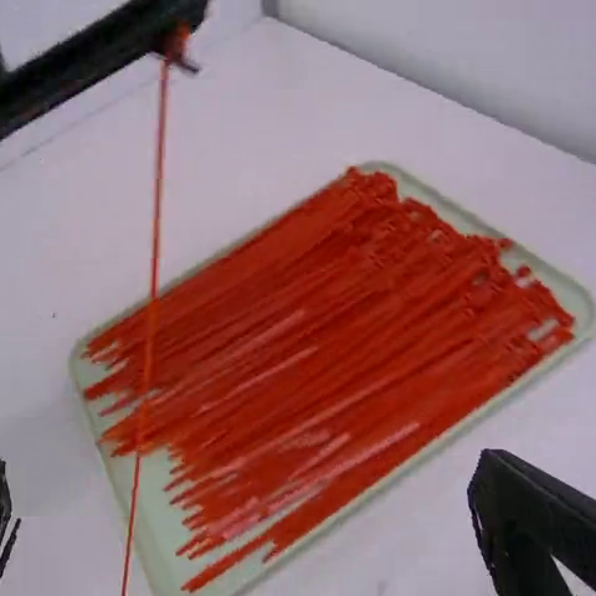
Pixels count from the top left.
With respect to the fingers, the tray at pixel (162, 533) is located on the left.
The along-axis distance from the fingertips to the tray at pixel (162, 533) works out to 6.6 inches.
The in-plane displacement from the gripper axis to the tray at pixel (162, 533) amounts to 2.2 inches to the left and 8.9 inches down.
